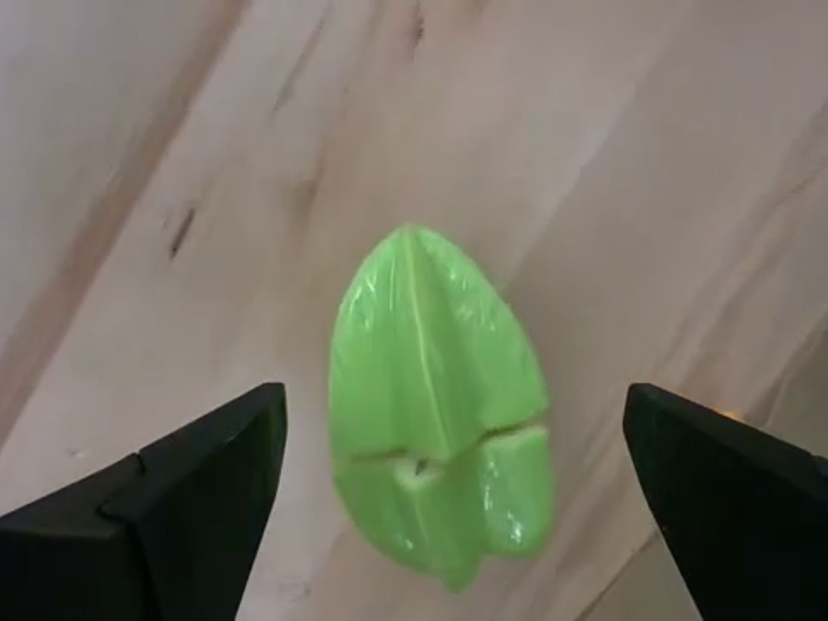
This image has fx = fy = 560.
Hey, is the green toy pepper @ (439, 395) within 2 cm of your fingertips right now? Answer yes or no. Yes
